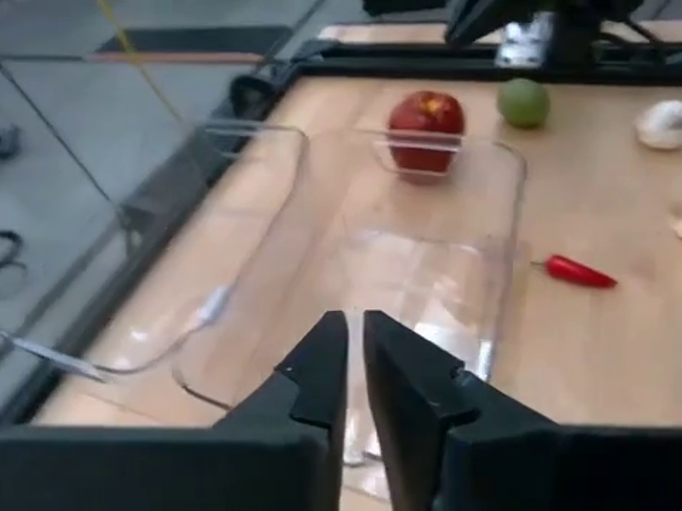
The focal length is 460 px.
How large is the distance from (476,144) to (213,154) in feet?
1.025

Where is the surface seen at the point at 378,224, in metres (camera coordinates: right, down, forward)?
(0.037, -0.030, 0.463)

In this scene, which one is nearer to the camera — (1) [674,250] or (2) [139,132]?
(1) [674,250]

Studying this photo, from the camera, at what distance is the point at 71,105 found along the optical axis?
2.741 m

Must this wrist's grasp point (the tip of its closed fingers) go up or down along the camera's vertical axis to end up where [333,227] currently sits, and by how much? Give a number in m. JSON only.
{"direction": "up", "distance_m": 0.048}

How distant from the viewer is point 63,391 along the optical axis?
0.374 metres

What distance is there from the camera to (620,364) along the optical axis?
1.099ft

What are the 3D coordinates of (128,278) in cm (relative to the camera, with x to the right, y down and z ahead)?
(-20.8, 2.3, 43.7)

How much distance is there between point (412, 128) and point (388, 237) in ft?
0.374

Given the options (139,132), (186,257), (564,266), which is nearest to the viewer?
(564,266)

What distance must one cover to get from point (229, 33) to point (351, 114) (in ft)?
9.685

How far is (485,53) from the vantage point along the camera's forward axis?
665mm

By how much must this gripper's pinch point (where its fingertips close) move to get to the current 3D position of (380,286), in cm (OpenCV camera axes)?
(3.1, 0.7, 30.0)

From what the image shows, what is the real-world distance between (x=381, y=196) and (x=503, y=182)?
125mm

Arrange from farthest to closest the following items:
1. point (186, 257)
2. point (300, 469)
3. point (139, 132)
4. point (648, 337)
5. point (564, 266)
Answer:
point (139, 132), point (186, 257), point (564, 266), point (648, 337), point (300, 469)

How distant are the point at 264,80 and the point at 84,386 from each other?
47.7cm

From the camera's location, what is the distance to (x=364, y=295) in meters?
0.404

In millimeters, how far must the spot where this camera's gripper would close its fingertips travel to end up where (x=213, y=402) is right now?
277

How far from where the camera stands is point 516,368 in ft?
1.123

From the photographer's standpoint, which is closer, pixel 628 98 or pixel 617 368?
pixel 617 368

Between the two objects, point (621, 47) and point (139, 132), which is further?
point (139, 132)

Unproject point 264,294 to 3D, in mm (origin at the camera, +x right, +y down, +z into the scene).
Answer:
(-70, 36, 419)

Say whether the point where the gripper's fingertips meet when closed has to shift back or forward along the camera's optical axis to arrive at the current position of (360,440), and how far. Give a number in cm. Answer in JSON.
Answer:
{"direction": "forward", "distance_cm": 20.9}

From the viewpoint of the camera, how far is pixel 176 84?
2716 mm

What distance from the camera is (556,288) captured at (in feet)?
1.263

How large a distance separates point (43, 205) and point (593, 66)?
88.92 inches

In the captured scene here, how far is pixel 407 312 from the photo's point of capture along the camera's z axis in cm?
38.6
